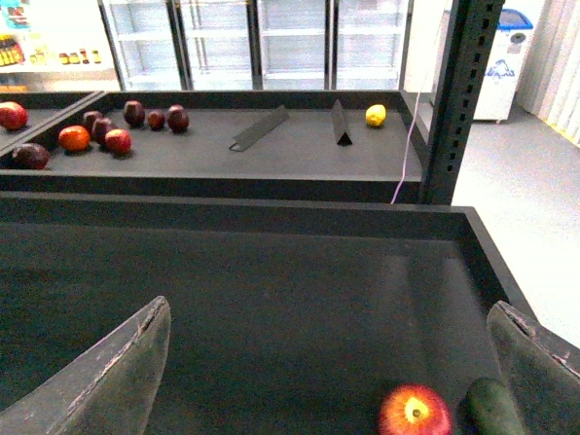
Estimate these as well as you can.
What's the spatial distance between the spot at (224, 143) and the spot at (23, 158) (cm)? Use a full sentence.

The distance separating the spot at (224, 143) and the spot at (23, 158) is roughly 55 cm.

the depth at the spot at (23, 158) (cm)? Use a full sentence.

The distance from the camera to the spot at (23, 158) is 107 cm.

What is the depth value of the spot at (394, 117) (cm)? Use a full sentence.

Seen from the camera, the spot at (394, 117) lies at a depth of 139 cm.

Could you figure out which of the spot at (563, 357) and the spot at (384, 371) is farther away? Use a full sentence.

Between the spot at (563, 357) and the spot at (384, 371), the object deeper in the scene is the spot at (384, 371).

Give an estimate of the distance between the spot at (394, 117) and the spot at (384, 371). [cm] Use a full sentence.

The real-world distance between the spot at (394, 117) and the spot at (384, 371) is approximately 106 cm.

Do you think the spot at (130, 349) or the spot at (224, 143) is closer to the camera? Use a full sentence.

Of the spot at (130, 349) and the spot at (224, 143), the one in front from the camera's view is the spot at (130, 349).

